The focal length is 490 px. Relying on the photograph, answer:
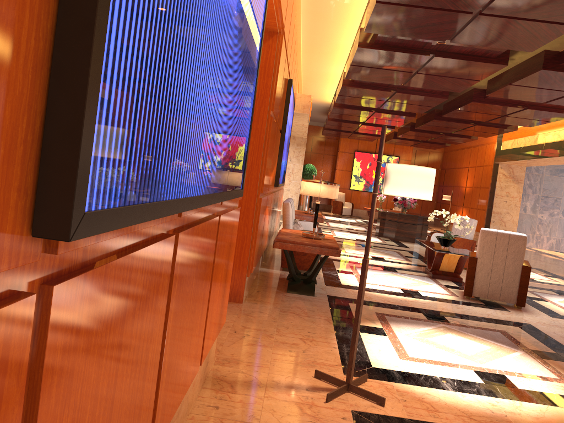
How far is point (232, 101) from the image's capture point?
1.95 m

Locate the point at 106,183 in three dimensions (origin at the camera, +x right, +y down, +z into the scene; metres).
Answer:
(-0.29, -0.01, 0.81)

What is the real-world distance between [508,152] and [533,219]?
9.16 ft

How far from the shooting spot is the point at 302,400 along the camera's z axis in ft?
9.27

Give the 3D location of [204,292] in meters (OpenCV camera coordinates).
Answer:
(-0.35, 0.46, 2.22)

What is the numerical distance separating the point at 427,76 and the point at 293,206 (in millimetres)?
3215

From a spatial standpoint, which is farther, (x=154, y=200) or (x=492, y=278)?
(x=492, y=278)

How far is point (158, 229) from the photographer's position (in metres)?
1.42

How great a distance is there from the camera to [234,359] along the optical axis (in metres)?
3.30

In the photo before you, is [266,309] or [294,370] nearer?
[294,370]

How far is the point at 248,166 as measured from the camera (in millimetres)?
4701

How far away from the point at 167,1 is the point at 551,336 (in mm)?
5398

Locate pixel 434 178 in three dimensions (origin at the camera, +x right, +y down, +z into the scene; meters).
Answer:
(0.91, -0.08, 2.93)

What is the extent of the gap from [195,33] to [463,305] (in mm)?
5637

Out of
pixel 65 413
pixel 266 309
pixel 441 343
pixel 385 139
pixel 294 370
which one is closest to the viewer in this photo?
pixel 65 413

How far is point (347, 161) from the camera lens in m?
21.6

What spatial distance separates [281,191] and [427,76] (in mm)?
3298

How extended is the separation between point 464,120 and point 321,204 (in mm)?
11825

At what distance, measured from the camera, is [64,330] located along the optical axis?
845 mm

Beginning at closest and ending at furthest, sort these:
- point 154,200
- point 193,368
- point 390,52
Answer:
point 154,200, point 193,368, point 390,52

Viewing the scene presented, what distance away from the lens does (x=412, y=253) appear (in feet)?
34.8

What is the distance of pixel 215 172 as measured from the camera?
70.8 inches

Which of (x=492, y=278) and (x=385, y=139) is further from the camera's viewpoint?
(x=385, y=139)
